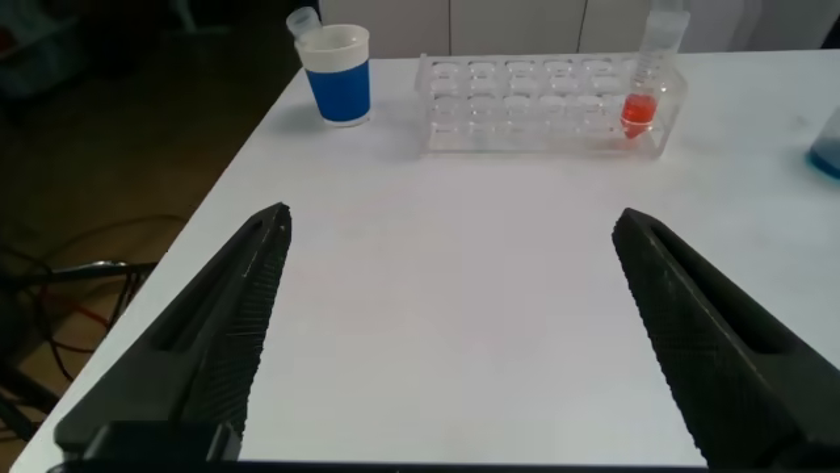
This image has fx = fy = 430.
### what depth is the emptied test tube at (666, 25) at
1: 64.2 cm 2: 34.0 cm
2

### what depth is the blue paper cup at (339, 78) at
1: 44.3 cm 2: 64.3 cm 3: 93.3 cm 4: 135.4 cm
1

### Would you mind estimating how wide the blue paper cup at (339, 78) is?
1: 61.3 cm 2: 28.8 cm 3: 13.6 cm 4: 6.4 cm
4

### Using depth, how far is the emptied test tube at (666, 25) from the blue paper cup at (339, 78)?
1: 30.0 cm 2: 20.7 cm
1

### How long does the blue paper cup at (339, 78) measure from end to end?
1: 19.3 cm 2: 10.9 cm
2

